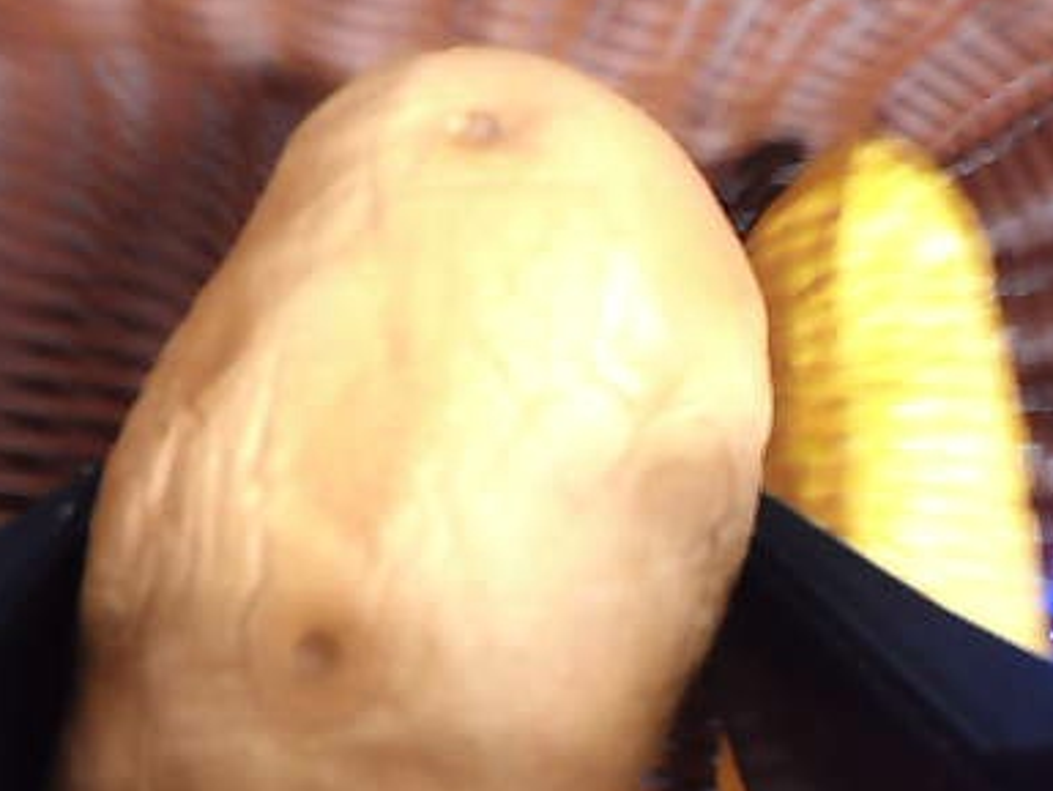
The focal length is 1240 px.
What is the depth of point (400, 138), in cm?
10.0
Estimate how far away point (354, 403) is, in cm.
8.7
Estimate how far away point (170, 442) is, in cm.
9.3
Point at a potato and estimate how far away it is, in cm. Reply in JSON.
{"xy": [422, 496], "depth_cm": 8.4}
